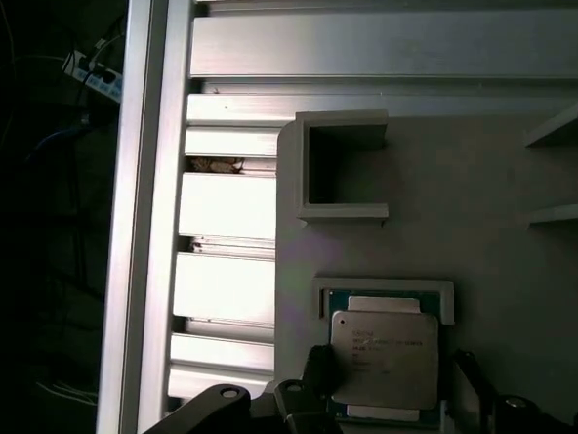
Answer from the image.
Question: Depth of the cpu at [385, 357] from the viewer in cm?
Answer: 14.8

Question: Depth of the grey holder at [453, 202] from the viewer in cm?
Answer: 16.2

Question: Depth of the point at [284, 72] from the viewer in cm?
Answer: 18.9

Question: Depth of the point at [185, 223] from the viewer in cm?
Answer: 19.5

Question: Depth of the point at [576, 226] from the viewer in cm?
Answer: 15.3

Question: Depth of the point at [460, 87] from the viewer in cm?
Answer: 17.2

Question: camera distance: the point at [67, 256] less than the point at [508, 154]?
Answer: no

Question: What's the distance to the point at [223, 21] from the camera position in cm?
Answer: 19.6

